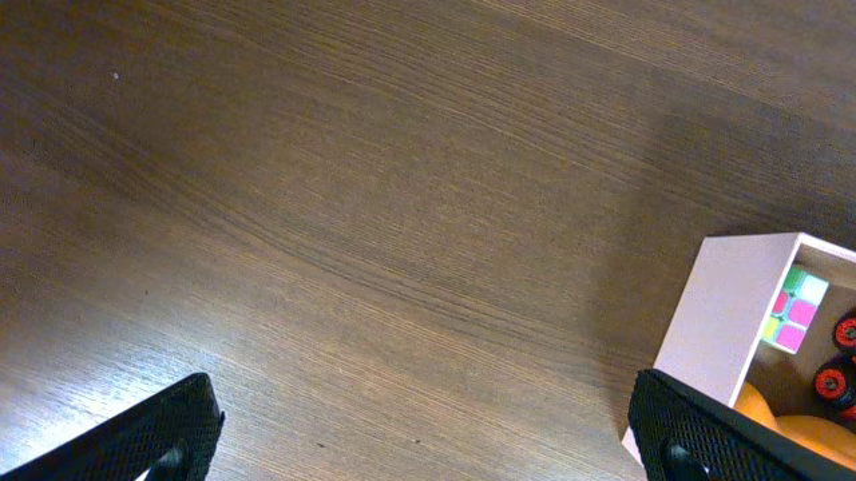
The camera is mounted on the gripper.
<question>To center the gripper on the colour cube, go left or right?</question>
<answer>right</answer>
<question>What is the projected distance from the fingertips to the colour cube along the approach direction in centimetres? Digits only.</question>
<answer>18.5</answer>
